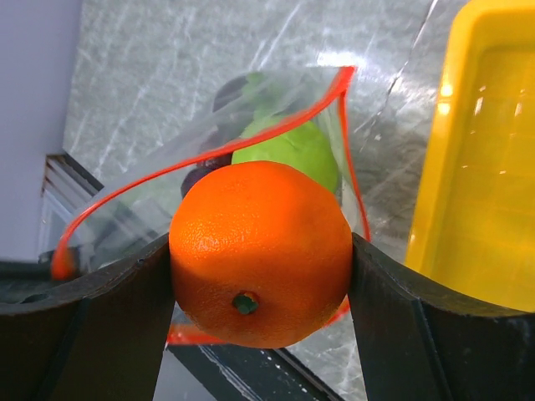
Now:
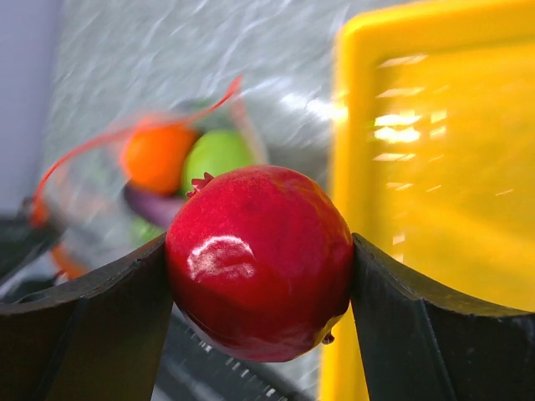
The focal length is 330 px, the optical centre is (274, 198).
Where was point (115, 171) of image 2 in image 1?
[146, 140]
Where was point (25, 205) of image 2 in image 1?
[48, 165]
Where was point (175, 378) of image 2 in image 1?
[203, 358]
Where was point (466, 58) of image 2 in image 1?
out of view
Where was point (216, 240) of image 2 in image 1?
moved
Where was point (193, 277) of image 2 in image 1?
moved
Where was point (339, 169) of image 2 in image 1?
[430, 185]
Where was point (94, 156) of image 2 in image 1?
[122, 120]
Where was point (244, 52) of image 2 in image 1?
[308, 17]
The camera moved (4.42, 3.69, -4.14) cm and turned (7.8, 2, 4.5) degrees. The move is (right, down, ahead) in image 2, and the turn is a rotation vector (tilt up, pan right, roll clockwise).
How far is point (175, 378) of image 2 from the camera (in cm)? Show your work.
In image 1: (203, 358)
Lens distortion: small
Without the rotation = (203, 358) rotated by (-7.8, -2, -4.5) degrees = (200, 426)
Parallax in y = 426 - 378 = 48 px
Pixels from centre = 426 - 198 = 228 px
Depth = (focal length * move down - pixels from centre * move ahead) / parallax = (330 * 3.69 - 228 * (-4.14)) / 48 = (1217.7 - (-943.92)) / 48 = 2161.62 / 48 = 45.0 cm
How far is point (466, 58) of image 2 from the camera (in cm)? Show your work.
In image 1: out of view, so can't triangulate
Estimated depth: about 26.5 cm
